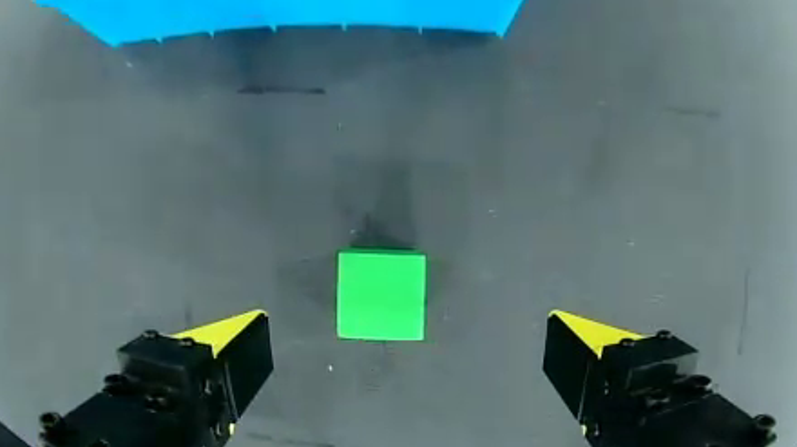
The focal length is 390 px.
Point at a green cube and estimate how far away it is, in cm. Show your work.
Pixel: (379, 285)
Edge pixels: (337, 295), (424, 295)
Apparent span = 424 - 337 = 87 px
Real span ≈ 2.8 cm
Distance from the camera = focal length · real span / apparent span = 390 · 2.8 / 87 = 12.6 cm
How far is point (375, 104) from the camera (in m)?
0.156
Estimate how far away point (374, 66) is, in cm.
15.8
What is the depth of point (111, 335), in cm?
13.3
